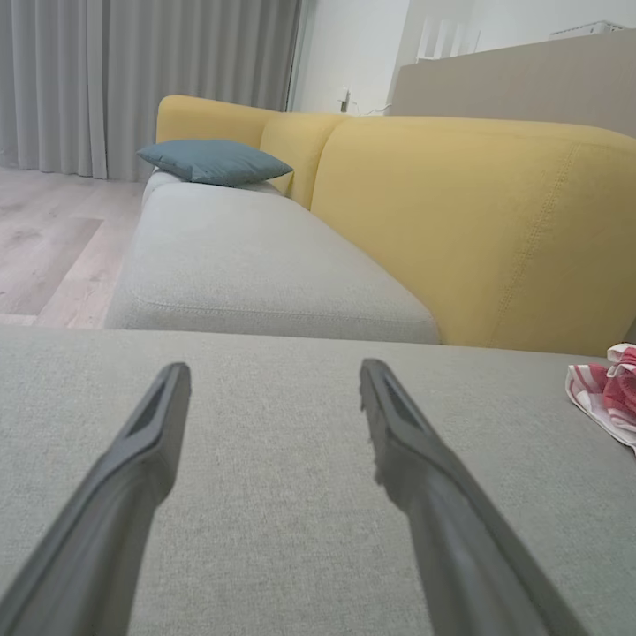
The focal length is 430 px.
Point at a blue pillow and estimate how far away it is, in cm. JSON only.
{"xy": [211, 162], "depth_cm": 165.4}
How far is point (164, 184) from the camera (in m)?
1.654
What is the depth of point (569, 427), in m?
0.398
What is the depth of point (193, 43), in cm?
325.9
